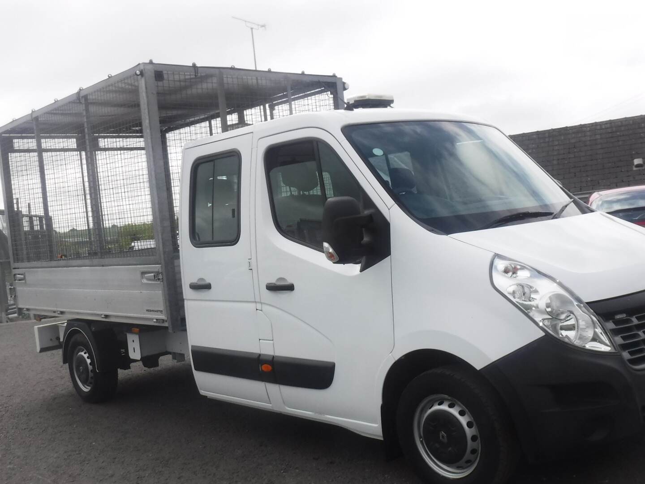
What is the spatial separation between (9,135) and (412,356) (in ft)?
20.1

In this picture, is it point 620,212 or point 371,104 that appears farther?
point 620,212

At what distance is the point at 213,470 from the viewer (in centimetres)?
498

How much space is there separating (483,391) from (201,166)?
9.38 ft

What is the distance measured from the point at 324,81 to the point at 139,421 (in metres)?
3.64

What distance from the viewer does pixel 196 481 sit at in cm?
481

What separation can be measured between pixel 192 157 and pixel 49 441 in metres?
2.83

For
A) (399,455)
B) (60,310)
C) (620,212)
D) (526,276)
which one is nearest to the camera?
(526,276)

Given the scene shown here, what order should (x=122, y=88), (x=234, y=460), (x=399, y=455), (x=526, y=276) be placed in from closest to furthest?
(x=526, y=276)
(x=399, y=455)
(x=234, y=460)
(x=122, y=88)

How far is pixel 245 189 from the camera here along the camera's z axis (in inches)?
197

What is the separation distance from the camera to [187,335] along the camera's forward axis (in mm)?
5707

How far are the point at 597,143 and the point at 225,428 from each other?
2487 cm

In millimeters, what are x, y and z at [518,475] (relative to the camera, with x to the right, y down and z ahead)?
(1118, 1329, 4137)

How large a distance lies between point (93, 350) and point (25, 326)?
13.1 m

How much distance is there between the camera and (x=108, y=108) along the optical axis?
6.57 m

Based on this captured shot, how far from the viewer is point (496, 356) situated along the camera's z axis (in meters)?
3.52

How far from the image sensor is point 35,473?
213 inches

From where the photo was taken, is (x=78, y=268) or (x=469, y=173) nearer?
(x=469, y=173)

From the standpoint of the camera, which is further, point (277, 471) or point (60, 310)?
point (60, 310)

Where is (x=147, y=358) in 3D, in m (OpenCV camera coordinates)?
(-1.66, 1.11, 6.91)

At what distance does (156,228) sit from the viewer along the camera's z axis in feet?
19.8

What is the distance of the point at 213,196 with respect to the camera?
534cm

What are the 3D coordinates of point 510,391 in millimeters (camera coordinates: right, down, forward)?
(908, 724, 3514)
